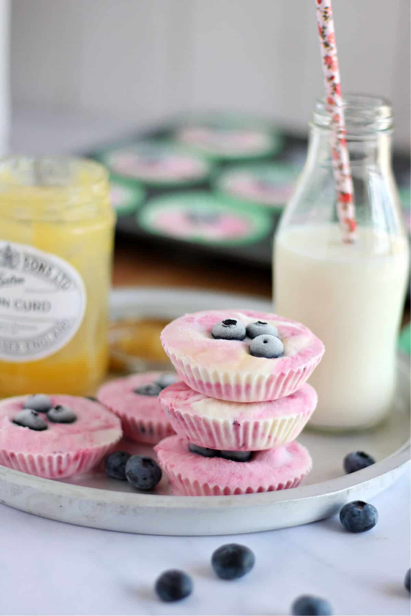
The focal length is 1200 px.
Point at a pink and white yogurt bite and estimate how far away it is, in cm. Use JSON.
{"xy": [241, 354], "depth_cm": 49.1}
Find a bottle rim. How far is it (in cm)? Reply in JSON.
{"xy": [357, 113], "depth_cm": 58.8}
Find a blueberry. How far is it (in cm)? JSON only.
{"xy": [232, 561], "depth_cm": 47.4}
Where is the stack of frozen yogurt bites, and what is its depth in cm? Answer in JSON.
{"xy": [238, 403], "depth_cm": 49.6}
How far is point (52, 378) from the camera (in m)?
0.62
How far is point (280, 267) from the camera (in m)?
0.62
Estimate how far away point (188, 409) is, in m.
0.49
